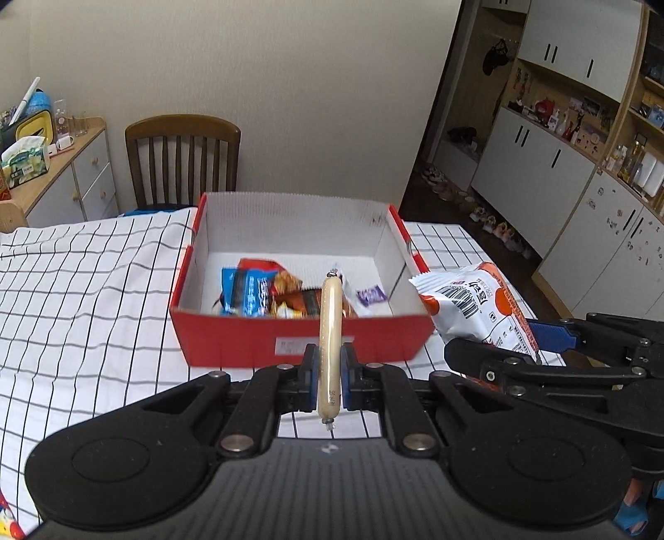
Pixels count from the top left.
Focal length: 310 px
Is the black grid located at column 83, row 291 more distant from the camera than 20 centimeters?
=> Yes.
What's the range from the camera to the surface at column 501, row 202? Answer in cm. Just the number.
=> 215
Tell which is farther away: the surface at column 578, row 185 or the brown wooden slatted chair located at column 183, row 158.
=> surface at column 578, row 185
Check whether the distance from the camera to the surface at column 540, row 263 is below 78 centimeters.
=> No.
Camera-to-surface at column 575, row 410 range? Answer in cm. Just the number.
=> 7
